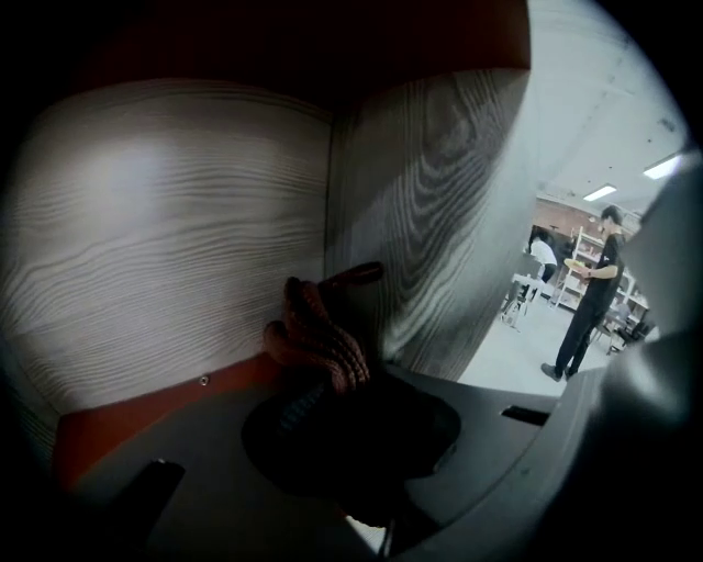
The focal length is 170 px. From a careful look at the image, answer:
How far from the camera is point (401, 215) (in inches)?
3.58

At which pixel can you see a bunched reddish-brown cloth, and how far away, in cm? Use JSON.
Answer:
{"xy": [317, 328], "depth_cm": 8.8}

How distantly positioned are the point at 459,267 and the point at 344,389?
0.09 meters

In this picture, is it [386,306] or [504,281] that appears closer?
[504,281]

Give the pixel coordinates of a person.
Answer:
[589, 295]

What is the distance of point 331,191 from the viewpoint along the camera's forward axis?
0.13 m

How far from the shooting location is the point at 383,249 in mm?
106

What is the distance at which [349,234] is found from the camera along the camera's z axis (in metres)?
0.12

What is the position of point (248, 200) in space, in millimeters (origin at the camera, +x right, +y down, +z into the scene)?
(-67, -52, 92)

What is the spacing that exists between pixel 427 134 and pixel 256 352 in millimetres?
200

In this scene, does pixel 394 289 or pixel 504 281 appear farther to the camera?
pixel 394 289

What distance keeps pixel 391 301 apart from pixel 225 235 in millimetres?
118

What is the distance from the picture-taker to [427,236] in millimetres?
83

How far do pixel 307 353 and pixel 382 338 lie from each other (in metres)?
0.06

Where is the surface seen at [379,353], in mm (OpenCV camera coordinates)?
(23, 61, 130)

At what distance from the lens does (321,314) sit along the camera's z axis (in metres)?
0.09

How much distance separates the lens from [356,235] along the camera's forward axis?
0.12 meters

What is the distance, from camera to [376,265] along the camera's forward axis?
11.8 cm

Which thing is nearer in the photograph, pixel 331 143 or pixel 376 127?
pixel 376 127
